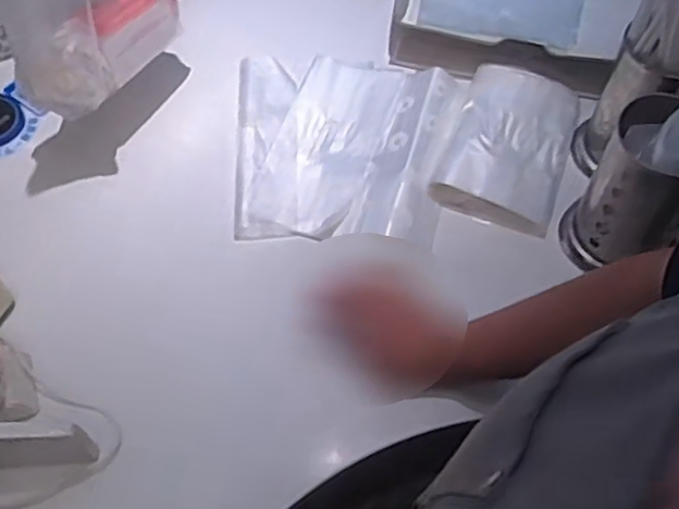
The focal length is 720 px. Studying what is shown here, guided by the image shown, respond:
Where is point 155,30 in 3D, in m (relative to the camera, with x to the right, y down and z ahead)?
(-0.203, -0.246, 0.797)

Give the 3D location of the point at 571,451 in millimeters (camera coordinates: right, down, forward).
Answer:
(96, 82, 300)

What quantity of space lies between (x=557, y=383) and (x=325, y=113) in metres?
0.557

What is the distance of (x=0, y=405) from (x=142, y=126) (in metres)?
0.360

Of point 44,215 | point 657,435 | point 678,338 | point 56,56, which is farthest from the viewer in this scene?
point 44,215

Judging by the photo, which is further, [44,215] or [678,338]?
[44,215]

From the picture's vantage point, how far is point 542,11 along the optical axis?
0.782 metres

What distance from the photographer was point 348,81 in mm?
857

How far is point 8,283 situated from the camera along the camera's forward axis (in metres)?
0.765

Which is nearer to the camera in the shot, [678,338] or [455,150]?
[678,338]

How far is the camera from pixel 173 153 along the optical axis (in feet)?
2.827

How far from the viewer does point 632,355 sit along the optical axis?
1.052 feet

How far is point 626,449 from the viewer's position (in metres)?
0.275

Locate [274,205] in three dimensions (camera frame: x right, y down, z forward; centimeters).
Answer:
(-7.0, -5.3, 78.1)

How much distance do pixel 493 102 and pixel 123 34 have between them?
403mm

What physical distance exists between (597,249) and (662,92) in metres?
0.155

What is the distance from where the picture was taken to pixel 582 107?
791mm

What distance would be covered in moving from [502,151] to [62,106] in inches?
18.28

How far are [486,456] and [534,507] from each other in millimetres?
56

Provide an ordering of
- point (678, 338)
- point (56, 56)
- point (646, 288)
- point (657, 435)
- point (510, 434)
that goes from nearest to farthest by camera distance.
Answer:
1. point (657, 435)
2. point (678, 338)
3. point (510, 434)
4. point (646, 288)
5. point (56, 56)

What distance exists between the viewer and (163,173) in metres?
0.851

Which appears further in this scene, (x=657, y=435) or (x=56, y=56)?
(x=56, y=56)

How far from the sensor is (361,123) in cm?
82.3
